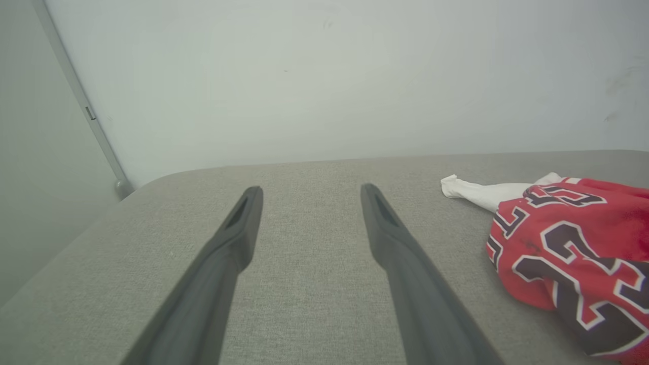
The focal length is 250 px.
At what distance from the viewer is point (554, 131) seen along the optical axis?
0.640 meters

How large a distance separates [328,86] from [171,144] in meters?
0.477

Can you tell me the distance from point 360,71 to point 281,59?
19.3 cm

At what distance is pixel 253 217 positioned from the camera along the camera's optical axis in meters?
0.088

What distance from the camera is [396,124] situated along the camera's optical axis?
65.0cm

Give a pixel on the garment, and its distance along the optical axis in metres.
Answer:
(567, 239), 0.182 metres

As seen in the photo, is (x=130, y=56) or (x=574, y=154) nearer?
(x=574, y=154)

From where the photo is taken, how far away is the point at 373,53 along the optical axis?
0.573 meters

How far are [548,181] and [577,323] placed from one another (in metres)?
0.173

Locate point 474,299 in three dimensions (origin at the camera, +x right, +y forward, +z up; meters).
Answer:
(0.135, 0.213, -0.111)

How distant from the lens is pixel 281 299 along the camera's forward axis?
22.8cm

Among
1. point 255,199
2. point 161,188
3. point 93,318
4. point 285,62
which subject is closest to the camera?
point 255,199

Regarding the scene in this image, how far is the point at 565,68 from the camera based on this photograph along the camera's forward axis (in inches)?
22.34

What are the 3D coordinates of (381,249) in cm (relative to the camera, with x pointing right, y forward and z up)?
(1.9, 8.0, -2.4)

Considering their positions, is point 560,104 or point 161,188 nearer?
point 161,188

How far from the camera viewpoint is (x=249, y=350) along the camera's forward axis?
0.194m

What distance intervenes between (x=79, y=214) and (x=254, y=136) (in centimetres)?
49.5

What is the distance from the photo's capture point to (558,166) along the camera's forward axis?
40.9 cm
